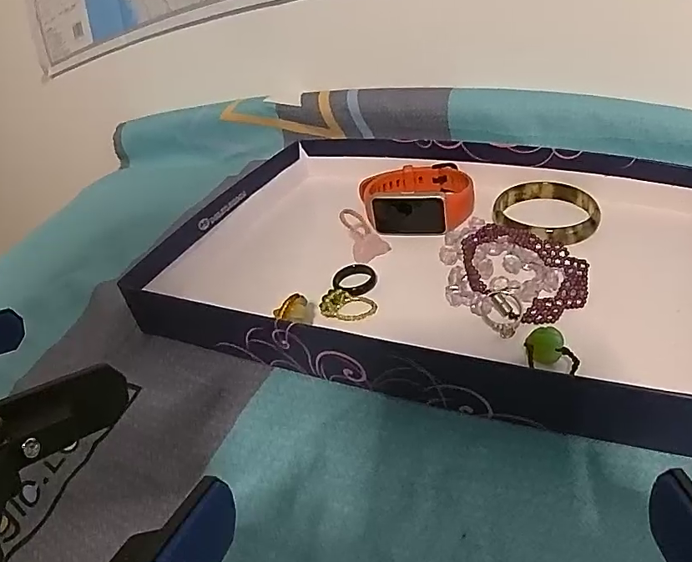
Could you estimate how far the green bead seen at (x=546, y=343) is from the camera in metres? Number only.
0.186
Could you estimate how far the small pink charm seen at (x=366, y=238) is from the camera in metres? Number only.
0.285
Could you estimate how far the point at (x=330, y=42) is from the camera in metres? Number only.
0.422
